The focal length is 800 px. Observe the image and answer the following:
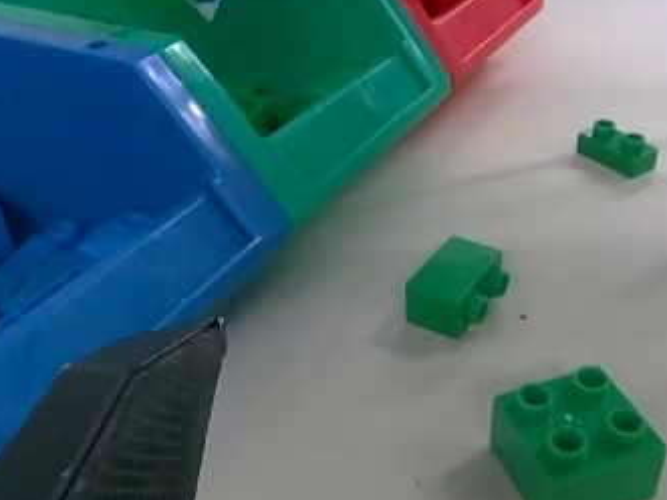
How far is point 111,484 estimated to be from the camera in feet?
0.229

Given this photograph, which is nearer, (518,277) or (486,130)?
(518,277)

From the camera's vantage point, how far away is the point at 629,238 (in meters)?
0.274

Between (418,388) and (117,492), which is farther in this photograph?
(418,388)

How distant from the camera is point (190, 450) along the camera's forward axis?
9.0cm

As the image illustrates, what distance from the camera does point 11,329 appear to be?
0.598 ft

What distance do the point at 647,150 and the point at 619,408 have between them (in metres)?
0.161

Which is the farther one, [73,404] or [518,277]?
[518,277]

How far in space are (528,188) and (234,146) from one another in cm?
12.7

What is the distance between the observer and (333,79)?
1.101ft

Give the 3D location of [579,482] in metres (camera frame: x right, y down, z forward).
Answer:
(0.055, 0.052, 0.170)

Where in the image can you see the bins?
[198,39]

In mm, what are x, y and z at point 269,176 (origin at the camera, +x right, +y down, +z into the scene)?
(-18, -21, 239)

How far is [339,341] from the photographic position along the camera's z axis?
24.5cm

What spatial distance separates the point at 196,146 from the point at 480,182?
128mm

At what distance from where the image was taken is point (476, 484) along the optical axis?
0.195m

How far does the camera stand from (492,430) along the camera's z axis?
19.9 centimetres

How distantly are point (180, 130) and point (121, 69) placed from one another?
0.022m
